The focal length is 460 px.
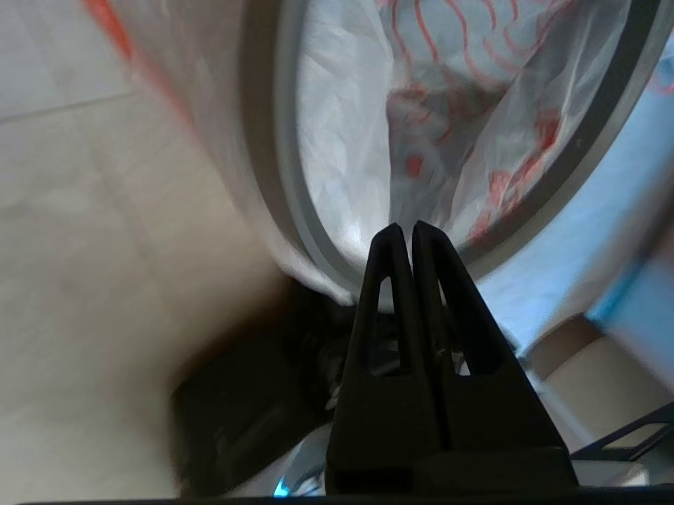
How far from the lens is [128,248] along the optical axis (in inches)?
20.72

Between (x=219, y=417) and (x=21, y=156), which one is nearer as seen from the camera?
(x=21, y=156)

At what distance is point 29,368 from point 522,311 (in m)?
0.984

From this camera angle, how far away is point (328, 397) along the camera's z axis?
476mm

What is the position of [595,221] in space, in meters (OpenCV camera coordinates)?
(0.579, -0.070, 0.982)

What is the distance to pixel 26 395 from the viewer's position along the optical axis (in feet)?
1.980

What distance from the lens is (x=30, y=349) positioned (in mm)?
562

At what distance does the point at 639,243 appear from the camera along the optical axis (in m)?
1.177

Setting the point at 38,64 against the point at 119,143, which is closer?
the point at 38,64

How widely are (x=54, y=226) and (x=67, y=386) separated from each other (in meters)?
0.261

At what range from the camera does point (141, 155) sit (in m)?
0.463

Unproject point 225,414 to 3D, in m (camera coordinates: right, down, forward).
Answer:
(-0.127, 0.187, 0.531)

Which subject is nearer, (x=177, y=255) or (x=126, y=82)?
(x=126, y=82)

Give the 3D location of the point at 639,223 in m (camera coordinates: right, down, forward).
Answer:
(0.763, -0.074, 1.098)

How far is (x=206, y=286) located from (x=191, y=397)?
0.149 metres

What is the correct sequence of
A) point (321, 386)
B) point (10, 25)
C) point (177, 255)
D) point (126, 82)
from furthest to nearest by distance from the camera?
point (177, 255) → point (321, 386) → point (126, 82) → point (10, 25)

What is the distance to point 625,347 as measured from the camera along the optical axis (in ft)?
3.968

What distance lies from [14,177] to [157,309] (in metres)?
0.228

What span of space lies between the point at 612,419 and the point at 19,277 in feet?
4.028

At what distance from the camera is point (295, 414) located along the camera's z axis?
1.528ft

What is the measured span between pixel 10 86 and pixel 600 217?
1042 millimetres

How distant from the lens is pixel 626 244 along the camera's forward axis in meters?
1.141

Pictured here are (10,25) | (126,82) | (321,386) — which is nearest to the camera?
(10,25)
